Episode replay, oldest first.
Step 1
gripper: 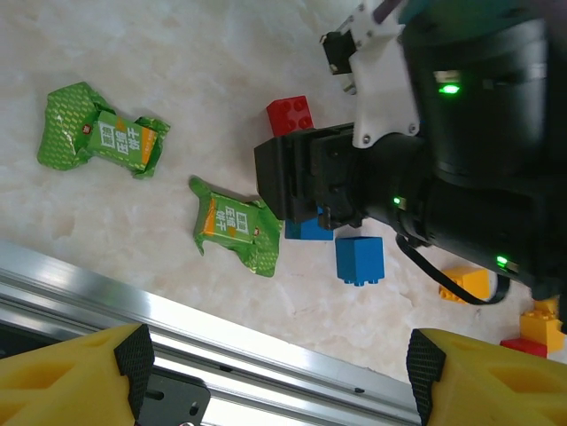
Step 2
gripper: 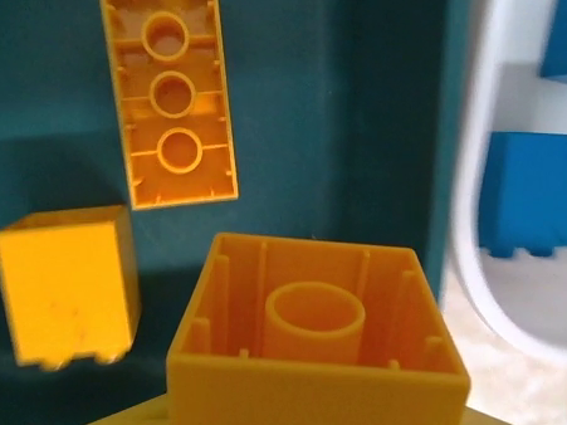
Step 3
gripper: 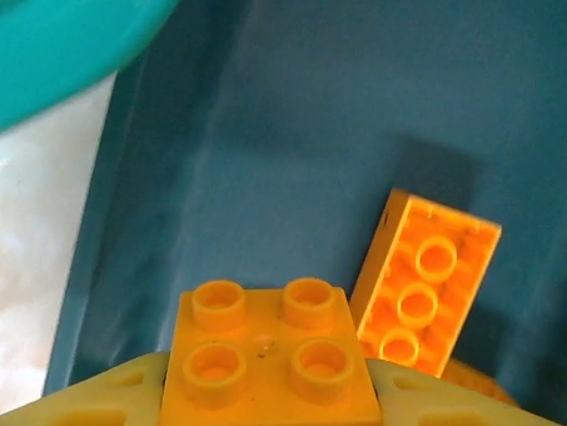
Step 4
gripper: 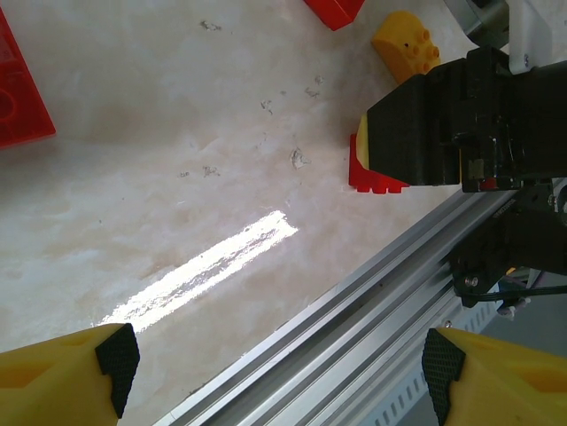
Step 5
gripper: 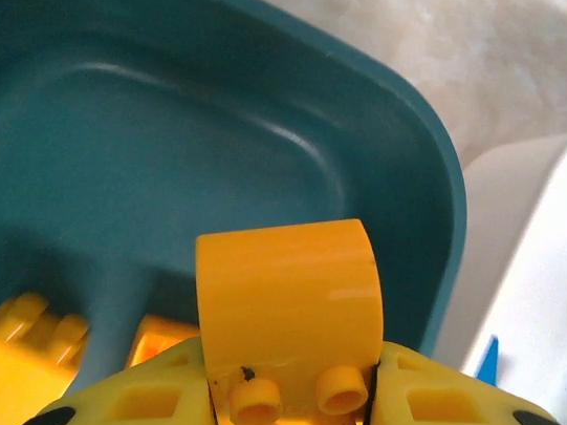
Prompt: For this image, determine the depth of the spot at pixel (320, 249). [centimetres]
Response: Roughly 7.4 cm from the viewpoint.

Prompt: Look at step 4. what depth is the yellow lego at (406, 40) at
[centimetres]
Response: Depth: 25.2 cm.

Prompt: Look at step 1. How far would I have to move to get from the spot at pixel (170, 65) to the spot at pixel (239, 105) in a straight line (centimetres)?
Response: Approximately 6.4 cm.

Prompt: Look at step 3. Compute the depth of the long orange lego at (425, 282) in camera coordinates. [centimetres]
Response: I'd estimate 15.7 cm.

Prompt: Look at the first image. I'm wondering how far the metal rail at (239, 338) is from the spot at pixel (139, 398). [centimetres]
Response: Roughly 22.1 cm in a straight line.

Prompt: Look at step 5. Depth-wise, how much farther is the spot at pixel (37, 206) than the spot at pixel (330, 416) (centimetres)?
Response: 7.3 cm more distance.

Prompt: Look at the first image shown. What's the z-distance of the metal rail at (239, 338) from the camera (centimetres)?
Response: Somewhere near 30.0 cm.

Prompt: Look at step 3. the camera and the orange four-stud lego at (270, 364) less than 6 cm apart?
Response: No.

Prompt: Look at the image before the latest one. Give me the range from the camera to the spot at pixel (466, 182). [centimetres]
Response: That's 18.3 cm.

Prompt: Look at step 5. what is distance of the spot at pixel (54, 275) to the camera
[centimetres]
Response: 15.3 cm, roughly.

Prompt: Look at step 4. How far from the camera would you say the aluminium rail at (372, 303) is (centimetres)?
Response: The camera is 29.7 cm from the aluminium rail at (372, 303).

